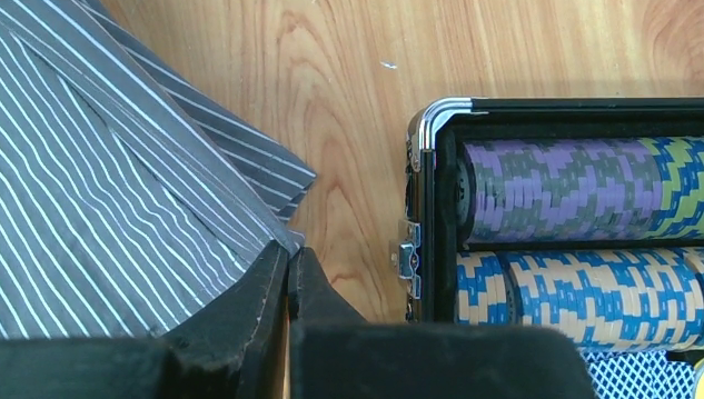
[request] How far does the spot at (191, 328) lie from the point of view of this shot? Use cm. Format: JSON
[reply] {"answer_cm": 8.1}
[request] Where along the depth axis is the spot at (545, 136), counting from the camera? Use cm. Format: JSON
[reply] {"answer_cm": 18.7}
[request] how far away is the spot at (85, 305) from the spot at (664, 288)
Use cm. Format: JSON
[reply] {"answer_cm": 22.1}
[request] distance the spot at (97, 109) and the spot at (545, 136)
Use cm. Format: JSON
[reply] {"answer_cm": 17.7}
